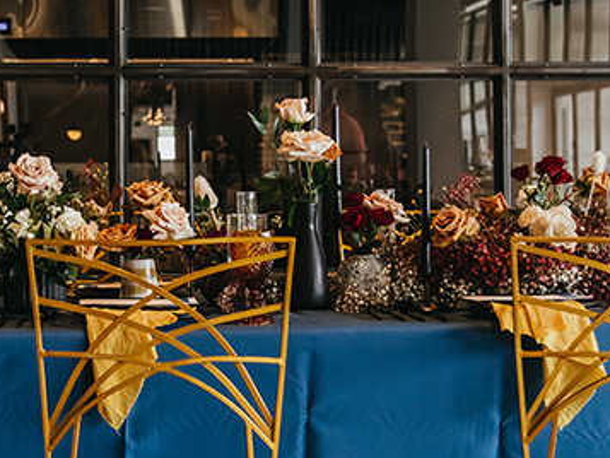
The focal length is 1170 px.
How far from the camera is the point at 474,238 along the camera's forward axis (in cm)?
277

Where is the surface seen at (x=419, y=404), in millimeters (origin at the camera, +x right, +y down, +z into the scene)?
(225, 350, 2377)

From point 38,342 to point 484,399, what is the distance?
3.08 ft

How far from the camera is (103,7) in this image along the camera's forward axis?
3.61 meters

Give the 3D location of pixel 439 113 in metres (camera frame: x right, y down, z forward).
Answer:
(0.41, -0.35, 3.74)

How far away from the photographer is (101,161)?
11.7 ft

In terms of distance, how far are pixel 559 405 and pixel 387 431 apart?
1.29 feet

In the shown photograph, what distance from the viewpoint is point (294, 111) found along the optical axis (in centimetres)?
271

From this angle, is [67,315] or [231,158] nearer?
[67,315]

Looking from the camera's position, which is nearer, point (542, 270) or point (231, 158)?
point (542, 270)

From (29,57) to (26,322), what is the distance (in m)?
1.34

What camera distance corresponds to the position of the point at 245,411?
200 centimetres

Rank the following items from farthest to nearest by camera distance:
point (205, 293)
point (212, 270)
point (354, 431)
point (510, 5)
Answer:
point (510, 5), point (205, 293), point (354, 431), point (212, 270)

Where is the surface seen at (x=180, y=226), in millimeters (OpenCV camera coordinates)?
(-272, -6, 2559)

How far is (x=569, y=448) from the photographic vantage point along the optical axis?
8.01ft

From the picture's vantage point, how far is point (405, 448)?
237 cm

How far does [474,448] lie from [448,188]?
118 cm

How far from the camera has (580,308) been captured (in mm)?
2173

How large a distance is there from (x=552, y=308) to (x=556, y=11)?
189 cm

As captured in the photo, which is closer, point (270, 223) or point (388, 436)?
point (388, 436)

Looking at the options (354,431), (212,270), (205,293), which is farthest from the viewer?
(205,293)

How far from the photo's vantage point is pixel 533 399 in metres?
2.39

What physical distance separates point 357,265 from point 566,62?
4.30ft
